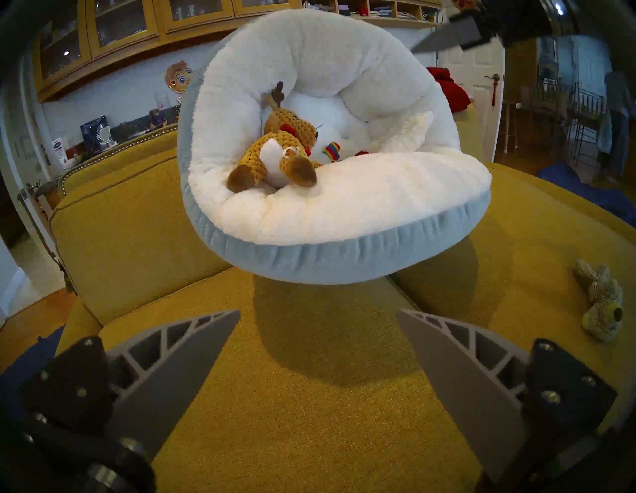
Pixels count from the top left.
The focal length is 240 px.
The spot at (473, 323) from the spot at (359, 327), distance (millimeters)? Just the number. 162
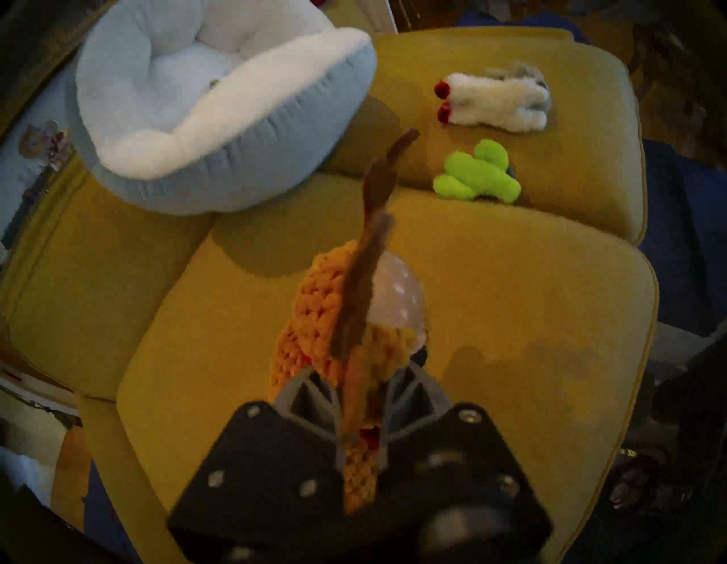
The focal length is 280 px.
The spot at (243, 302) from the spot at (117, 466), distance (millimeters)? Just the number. 364
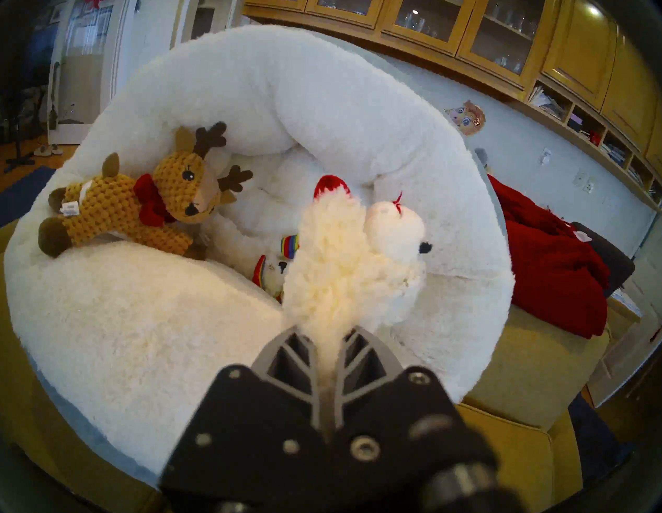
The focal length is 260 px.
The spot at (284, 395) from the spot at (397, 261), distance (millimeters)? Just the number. 77
